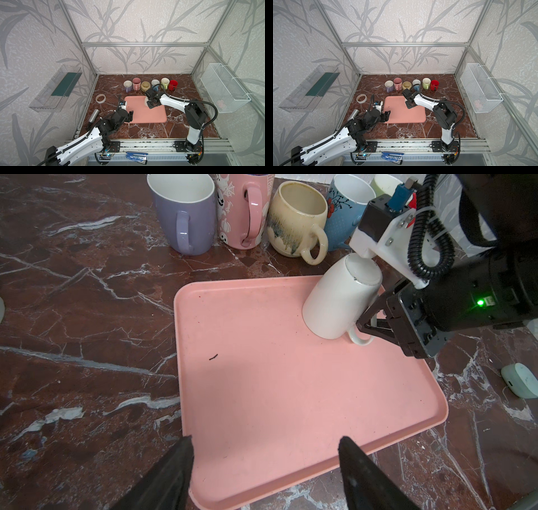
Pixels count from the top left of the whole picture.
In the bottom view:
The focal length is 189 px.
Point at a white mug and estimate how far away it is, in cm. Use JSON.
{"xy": [340, 301], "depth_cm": 24.6}
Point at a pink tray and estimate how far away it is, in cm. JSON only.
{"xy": [291, 392], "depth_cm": 25.8}
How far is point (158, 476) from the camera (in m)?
0.07
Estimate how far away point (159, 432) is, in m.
0.21
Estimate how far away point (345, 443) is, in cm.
8.8
